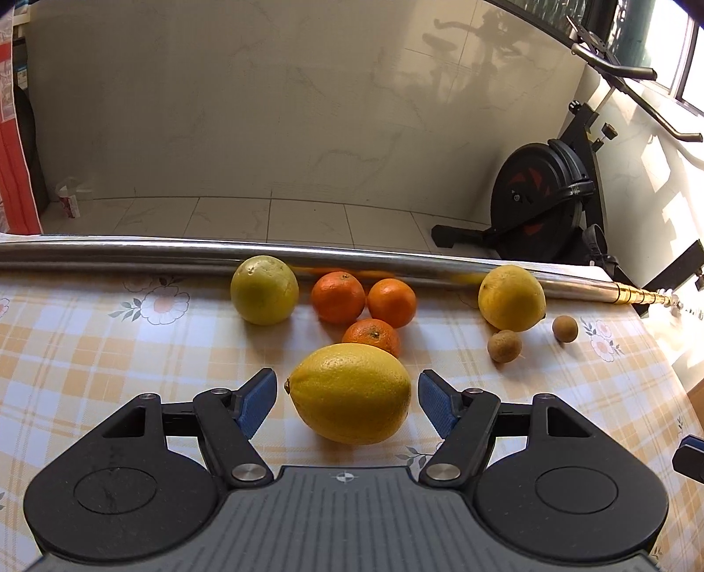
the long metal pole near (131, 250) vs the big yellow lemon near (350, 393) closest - The big yellow lemon
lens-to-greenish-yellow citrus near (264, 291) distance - 20.0 centimeters
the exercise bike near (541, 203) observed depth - 88.9 centimeters
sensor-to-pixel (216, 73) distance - 83.2 centimeters
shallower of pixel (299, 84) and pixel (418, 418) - Pixel (418, 418)
